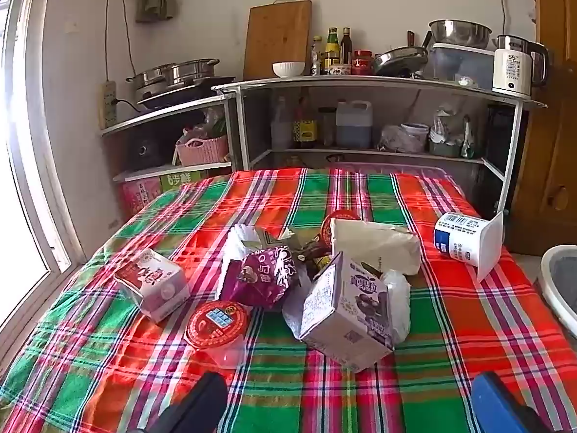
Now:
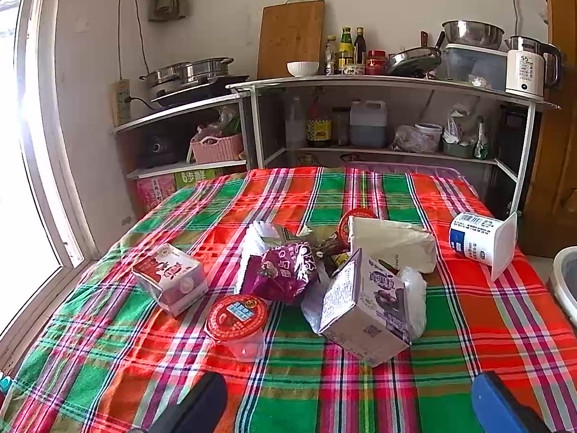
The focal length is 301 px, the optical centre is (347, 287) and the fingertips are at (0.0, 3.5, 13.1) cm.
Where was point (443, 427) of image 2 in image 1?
out of view
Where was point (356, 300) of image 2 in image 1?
[336, 305]
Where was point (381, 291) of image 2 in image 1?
[363, 295]
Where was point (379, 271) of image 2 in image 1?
[361, 275]
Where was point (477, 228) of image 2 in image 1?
[462, 228]
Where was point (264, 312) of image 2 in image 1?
[244, 319]
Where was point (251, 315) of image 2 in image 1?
[230, 321]
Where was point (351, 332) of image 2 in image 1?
[331, 338]
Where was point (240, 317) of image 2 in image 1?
[220, 324]
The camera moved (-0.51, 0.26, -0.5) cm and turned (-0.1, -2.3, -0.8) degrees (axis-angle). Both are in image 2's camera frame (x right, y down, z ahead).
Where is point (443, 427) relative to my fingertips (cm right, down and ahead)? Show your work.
Same point in image 1: out of view, so can't triangulate
Depth by eye ≈ 16.9 cm
Right of the camera ≈ 6.0 cm
Down from the camera ≈ 8.9 cm
From the fingertips = (right, down, depth) - fingertips = (6.0, 8.9, 16.9) - (0.0, 3.5, 13.1) = (6.0, 5.4, 3.8) cm
Would closing now pinch that exact spot? no
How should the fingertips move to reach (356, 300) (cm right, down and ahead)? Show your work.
Same point in image 1: (336, 305)
Lens distortion: small
With the camera's turn undone = (336, 305) rotated by (0.1, 2.3, 0.8) degrees = (348, 304)
Disparity in x = 348 - 356 = -8 px, too small to triangulate
Depth by eye ≈ 17.8 cm
Right of the camera = (x - centre x) × depth / focal length = (356 - 347) × 17.8 / 301 = 0.5 cm
Down from the camera = (y - centre y) × depth / focal length = (300 - 287) × 17.8 / 301 = 0.8 cm
From the fingertips = (right, down, depth) - fingertips = (0.5, 0.8, 17.8) - (0.0, 3.5, 13.1) = (0.5, -2.7, 4.7) cm
Would closing now pinch that exact spot? no
